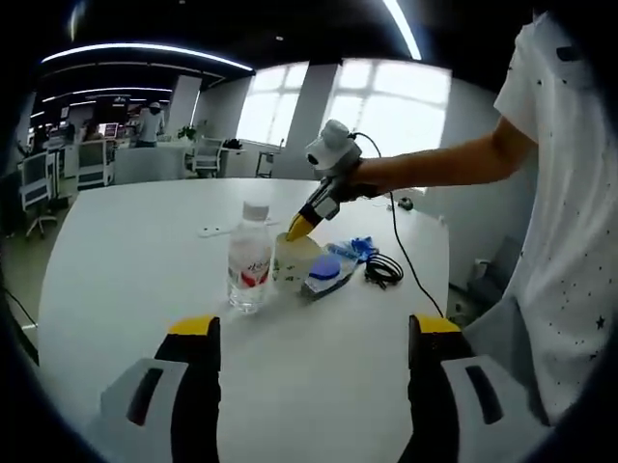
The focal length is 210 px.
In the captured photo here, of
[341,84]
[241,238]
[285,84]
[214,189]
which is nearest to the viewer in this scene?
[241,238]

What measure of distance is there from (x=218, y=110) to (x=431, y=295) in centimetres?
606.5

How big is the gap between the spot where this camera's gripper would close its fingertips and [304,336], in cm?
19.0

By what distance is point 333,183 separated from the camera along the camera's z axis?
30.2 cm

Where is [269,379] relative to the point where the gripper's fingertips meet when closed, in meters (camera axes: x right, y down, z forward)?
(-0.052, 0.133, 0.070)

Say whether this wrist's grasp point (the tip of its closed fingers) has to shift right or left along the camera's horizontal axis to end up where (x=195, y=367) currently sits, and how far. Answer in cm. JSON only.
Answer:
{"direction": "left", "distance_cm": 4.4}

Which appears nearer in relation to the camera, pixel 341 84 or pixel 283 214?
pixel 283 214

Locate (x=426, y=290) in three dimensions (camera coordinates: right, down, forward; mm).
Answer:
(305, 168, 478)

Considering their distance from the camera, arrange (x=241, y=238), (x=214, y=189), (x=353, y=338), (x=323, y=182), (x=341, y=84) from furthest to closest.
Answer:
(x=341, y=84), (x=214, y=189), (x=323, y=182), (x=353, y=338), (x=241, y=238)

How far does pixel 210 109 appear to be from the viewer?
15.450 feet

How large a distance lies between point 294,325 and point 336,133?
301 millimetres

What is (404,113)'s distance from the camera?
2.12m

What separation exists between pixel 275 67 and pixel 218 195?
4.14 m

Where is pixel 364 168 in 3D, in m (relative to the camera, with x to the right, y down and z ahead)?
(0.077, -0.094, 0.298)

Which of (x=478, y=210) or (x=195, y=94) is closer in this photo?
(x=478, y=210)

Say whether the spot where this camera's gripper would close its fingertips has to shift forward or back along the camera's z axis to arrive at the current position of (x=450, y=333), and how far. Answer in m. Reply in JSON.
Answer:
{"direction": "back", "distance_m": 0.049}

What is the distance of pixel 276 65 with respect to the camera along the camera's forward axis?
3.18 m

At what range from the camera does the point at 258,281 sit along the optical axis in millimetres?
264

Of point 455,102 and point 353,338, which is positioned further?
point 455,102

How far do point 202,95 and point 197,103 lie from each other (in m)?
0.30

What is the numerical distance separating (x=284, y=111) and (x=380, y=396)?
3949 millimetres

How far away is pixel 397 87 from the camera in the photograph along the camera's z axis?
2080 millimetres

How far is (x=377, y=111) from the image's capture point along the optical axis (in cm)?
232.6

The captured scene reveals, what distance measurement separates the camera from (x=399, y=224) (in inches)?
42.59

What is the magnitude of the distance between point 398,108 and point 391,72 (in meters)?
0.62

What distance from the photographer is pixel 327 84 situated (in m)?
2.59

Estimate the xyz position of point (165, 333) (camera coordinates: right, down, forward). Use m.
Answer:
(-0.204, 0.142, 0.195)
